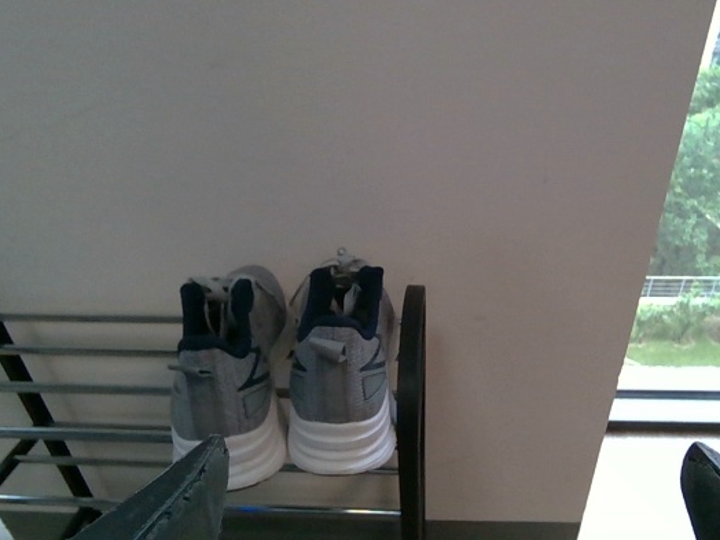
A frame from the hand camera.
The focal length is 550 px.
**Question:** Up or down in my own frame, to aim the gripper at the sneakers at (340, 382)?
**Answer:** down

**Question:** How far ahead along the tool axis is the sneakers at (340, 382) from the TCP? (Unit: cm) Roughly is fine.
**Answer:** roughly 22cm

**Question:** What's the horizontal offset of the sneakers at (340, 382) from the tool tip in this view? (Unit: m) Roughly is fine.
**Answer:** left: 0.06m

